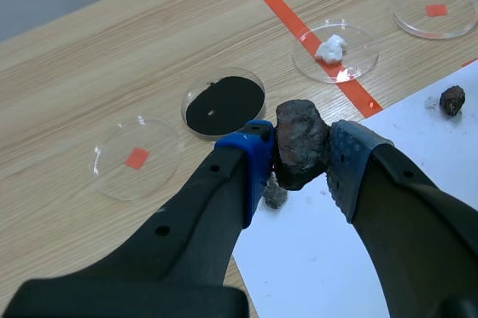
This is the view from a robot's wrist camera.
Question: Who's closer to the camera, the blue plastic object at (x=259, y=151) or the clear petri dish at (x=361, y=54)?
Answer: blue plastic object

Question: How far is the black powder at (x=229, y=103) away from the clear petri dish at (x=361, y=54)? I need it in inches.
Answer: 5.9

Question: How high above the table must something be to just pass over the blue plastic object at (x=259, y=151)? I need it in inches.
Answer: 6.8

